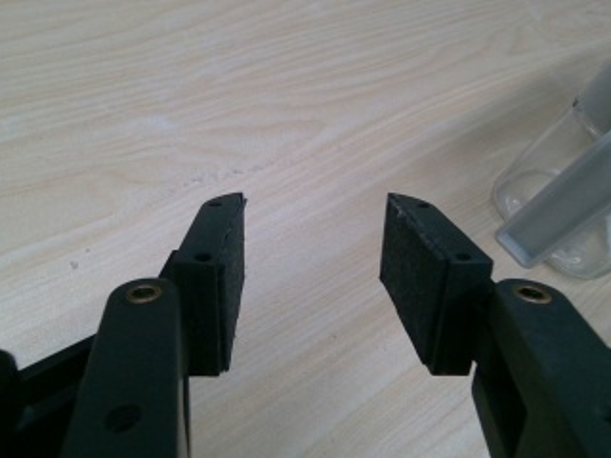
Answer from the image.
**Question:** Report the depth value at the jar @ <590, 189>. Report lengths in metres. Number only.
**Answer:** 0.157

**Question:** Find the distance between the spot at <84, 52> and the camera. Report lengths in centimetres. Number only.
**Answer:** 23.2

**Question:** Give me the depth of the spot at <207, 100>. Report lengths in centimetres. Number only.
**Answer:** 23.3

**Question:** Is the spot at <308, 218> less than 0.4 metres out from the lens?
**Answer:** Yes

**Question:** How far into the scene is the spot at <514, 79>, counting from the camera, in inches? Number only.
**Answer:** 12.6

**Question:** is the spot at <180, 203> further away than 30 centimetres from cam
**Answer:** No

